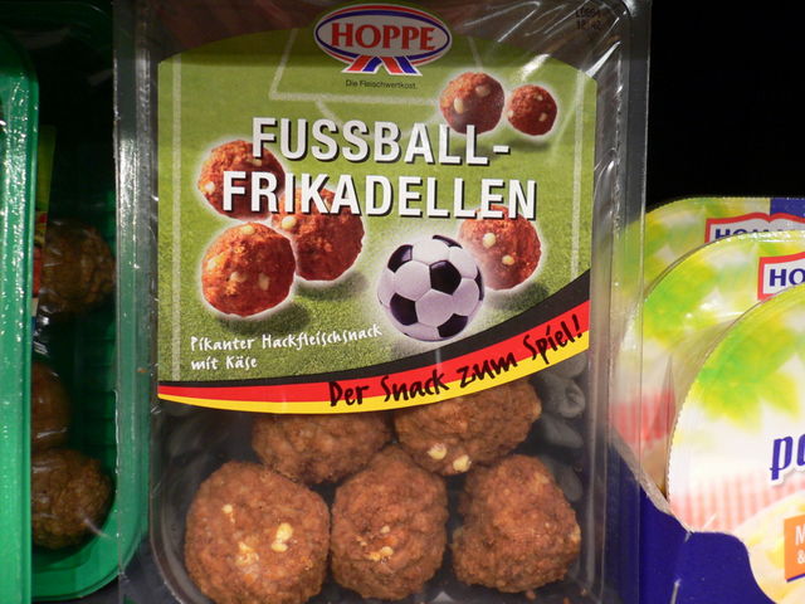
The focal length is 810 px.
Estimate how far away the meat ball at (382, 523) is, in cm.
25.5
